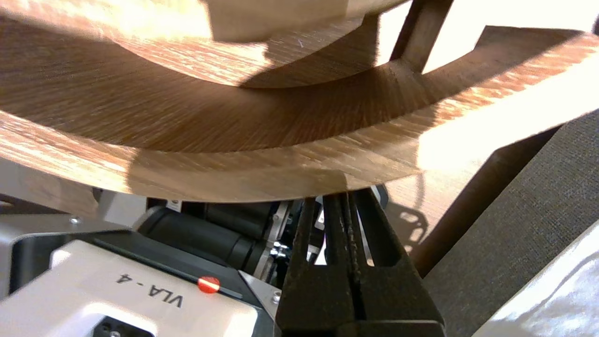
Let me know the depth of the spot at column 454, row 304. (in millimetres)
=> 551 mm
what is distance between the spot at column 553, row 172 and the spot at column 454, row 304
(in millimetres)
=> 284 mm
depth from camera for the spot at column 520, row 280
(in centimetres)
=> 43.1 cm
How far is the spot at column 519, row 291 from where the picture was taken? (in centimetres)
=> 40.8 cm
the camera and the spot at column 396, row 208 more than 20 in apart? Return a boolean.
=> true
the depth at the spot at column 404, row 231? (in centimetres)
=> 78.0 cm
